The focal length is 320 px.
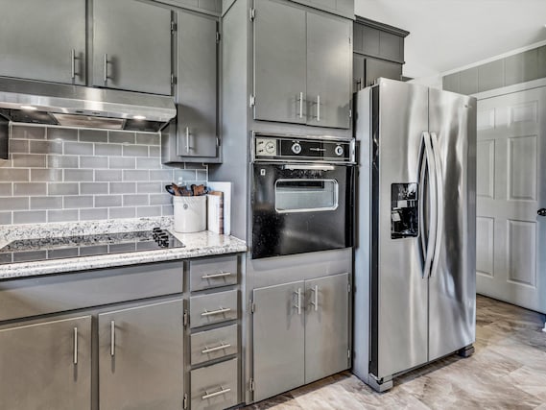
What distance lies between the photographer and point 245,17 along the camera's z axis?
182 centimetres

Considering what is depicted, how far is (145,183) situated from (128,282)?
0.90 metres

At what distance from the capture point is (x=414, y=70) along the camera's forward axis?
157 inches

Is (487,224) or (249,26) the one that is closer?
(249,26)

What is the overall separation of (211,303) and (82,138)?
1.32 meters

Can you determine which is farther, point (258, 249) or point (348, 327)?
point (348, 327)

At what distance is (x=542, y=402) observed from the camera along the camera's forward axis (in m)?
1.98

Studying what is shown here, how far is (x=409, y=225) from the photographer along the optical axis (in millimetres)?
2116

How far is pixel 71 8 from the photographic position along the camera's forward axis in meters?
1.69

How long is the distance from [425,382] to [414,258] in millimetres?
822

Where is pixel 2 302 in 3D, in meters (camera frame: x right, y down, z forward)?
(-1.10, 0.40, 1.28)

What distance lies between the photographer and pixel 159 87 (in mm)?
1929

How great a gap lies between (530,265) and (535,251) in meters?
0.16

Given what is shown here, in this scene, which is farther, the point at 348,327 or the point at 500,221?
the point at 500,221

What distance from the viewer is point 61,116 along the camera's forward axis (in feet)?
5.61

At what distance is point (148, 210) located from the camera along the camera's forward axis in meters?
2.23

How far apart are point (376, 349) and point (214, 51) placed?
2152 mm

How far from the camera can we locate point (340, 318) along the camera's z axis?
2121 millimetres

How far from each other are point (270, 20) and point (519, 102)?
9.71ft

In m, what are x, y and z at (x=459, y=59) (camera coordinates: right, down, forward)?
(2.05, -1.61, 3.66)

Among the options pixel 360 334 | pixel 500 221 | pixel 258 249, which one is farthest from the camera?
pixel 500 221

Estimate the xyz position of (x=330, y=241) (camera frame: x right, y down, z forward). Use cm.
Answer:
(36, 23, 203)

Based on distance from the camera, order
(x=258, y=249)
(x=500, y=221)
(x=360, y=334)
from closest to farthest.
(x=258, y=249)
(x=360, y=334)
(x=500, y=221)
